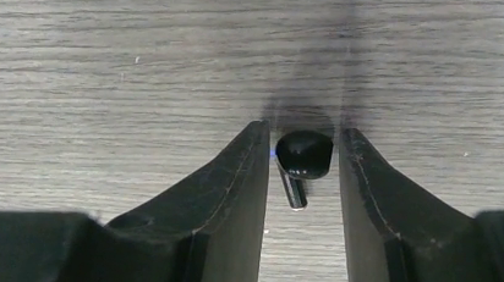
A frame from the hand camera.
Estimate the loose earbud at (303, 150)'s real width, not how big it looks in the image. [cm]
1.5 cm
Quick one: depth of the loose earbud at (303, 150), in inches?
5.8 in
